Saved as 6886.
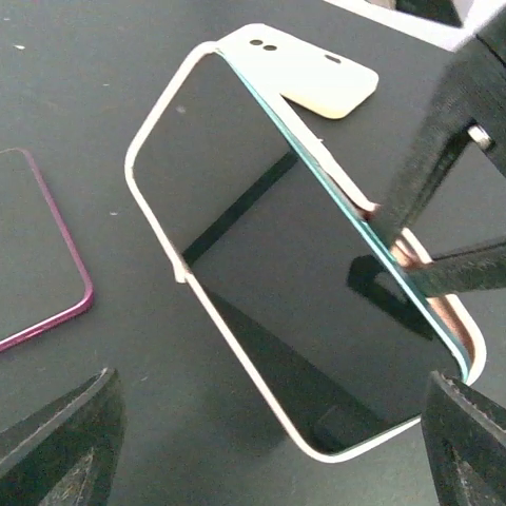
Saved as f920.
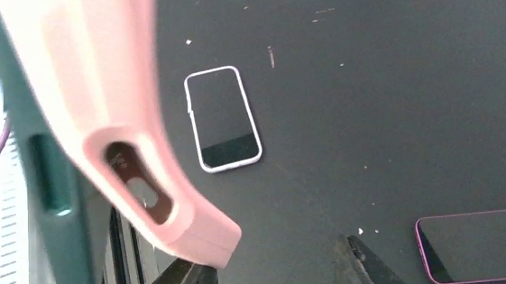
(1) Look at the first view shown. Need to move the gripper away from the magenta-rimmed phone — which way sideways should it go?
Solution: right
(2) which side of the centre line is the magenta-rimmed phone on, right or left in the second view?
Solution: right
